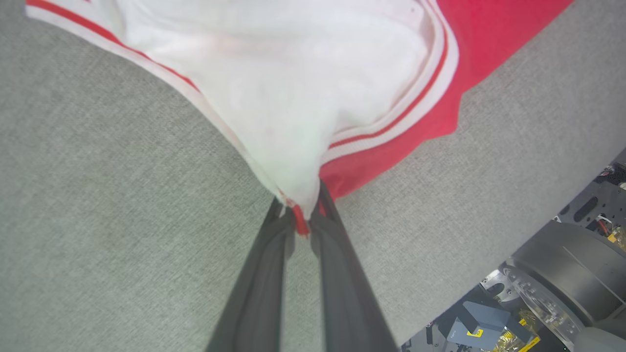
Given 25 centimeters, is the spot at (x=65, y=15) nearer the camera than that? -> yes
